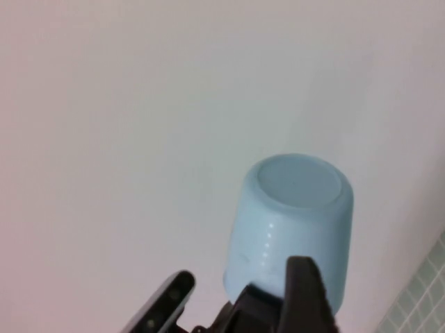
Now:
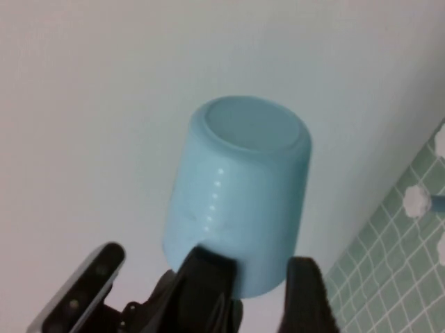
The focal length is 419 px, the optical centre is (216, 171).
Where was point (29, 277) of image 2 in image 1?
[96, 305]
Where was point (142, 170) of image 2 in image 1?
[199, 203]
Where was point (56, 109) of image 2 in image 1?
[125, 149]
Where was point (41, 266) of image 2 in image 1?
[107, 295]
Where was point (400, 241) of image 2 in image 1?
out of view
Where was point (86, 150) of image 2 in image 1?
[150, 186]
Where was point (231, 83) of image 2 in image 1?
[281, 121]
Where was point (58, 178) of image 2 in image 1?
[125, 211]
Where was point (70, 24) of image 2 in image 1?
[139, 76]
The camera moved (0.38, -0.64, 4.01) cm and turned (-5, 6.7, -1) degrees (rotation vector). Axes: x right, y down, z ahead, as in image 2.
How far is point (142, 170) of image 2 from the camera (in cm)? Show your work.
Match in image 1: (199, 203)
Lens distortion: small
Without the rotation = (199, 203) rotated by (5, -6.7, 1) degrees = (149, 166)
Parallax in x = 149 - 142 = 7 px, too small to triangulate
Estimated depth ~ 57.9 cm
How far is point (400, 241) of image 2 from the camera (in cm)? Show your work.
Match in image 1: out of view, so can't triangulate
Estimated depth ~ 63.9 cm
